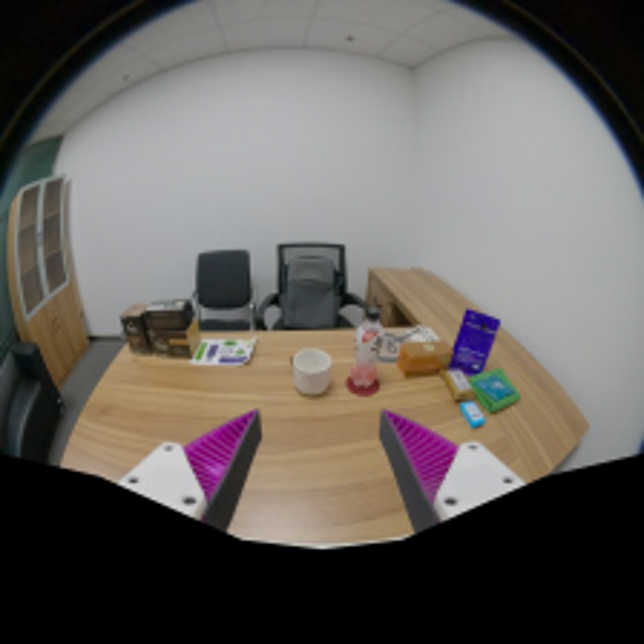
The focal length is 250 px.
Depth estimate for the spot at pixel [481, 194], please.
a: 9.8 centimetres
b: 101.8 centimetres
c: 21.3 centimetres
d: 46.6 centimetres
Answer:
b
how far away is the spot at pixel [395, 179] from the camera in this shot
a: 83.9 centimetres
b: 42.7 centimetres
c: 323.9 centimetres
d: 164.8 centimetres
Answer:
d
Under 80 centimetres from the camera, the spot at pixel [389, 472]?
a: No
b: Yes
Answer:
b
